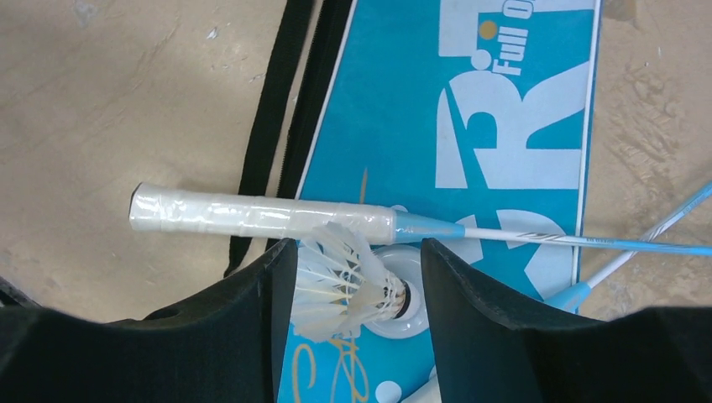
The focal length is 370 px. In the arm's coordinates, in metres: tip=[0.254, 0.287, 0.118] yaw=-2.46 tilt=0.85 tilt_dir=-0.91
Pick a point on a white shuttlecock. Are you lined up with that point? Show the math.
White shuttlecock: pixel (349, 294)
Where the gripper would land if lowered vertically: (357, 229)
Gap right in the image ≈ -0.005 m
Gap up in the image ≈ -0.035 m
Image right, in the arm's axes = (cos(yaw), sin(yaw)) = (cos(-2.46), sin(-2.46)) = (-0.777, -0.630)
Image up, in the arm's axes = (-sin(yaw), cos(yaw)) = (0.630, -0.777)
Move = gap right × image right + gap up × image up = -0.005 × (-0.777, -0.630) + (-0.035) × (0.630, -0.777) = (-0.018, 0.030) m
New position = tip + move = (0.254, 0.287) + (-0.018, 0.030) = (0.236, 0.317) m
Distance to move = √((-0.018)² + 0.030²) = 0.035 m
Lined up (within 0.02 m)? 0.035 ≥ 0.02, so no
